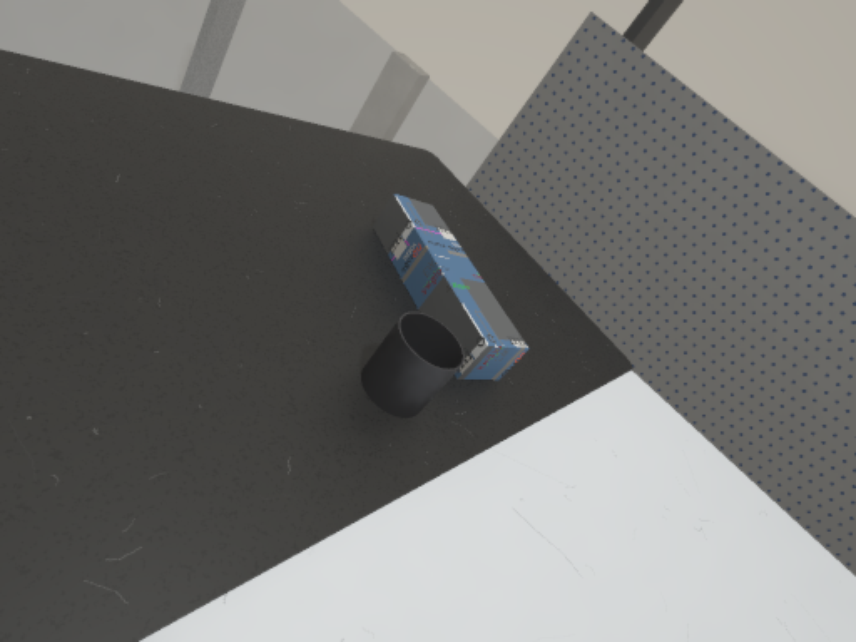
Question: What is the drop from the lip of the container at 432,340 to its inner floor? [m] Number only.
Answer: 0.036

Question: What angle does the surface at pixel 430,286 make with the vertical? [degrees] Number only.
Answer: 0

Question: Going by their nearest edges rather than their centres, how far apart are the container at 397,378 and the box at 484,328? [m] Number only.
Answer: 0.035

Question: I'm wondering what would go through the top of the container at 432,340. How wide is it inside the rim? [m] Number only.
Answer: 0.039

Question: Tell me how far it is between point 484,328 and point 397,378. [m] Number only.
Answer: 0.086

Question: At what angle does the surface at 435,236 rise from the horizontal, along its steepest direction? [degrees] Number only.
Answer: 0

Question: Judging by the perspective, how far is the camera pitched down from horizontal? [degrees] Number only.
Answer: 30

